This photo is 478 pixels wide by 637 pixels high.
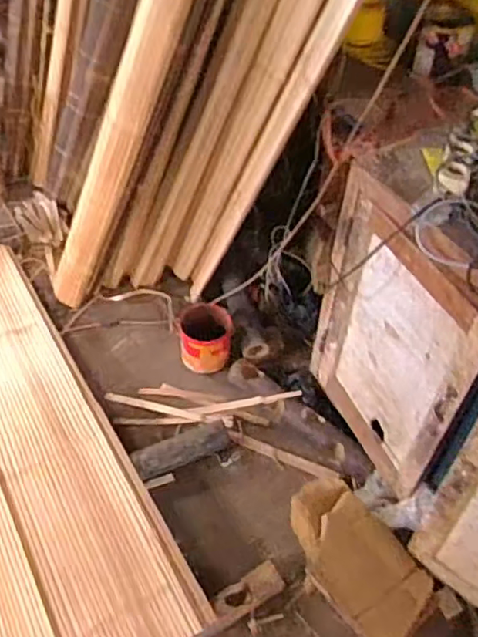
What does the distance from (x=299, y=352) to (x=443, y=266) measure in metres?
0.799

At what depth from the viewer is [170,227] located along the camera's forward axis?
77.52 inches

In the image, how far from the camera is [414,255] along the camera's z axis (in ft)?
3.811

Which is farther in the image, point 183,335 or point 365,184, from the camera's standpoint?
point 183,335

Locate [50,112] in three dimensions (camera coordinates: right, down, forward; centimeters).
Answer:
(-66.4, -72.4, 221.2)

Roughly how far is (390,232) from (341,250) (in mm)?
204

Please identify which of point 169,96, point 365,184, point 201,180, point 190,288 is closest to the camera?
point 365,184

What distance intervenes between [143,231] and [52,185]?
480mm

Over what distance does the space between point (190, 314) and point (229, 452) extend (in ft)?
1.448

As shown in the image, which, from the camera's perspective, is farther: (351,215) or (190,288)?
(190,288)

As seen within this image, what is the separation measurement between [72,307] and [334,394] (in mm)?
877

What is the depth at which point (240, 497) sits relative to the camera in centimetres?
154.5

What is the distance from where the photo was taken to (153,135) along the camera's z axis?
1.767m

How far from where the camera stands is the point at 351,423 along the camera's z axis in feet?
5.342

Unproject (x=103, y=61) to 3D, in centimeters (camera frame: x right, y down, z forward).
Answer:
(-41.7, -79.4, 193.8)

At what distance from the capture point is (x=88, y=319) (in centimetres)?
195.5

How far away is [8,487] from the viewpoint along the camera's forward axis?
60.35 inches

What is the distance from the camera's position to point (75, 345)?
1.912 meters

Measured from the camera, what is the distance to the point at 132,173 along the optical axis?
1760mm

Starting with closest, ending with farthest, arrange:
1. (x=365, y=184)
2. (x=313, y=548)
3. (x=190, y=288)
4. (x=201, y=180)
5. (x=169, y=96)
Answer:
(x=365, y=184), (x=313, y=548), (x=169, y=96), (x=201, y=180), (x=190, y=288)

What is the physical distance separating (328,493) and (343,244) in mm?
573

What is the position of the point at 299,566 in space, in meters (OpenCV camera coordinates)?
(0.139, 0.567, 1.401)

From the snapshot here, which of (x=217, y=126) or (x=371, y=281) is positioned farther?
(x=217, y=126)
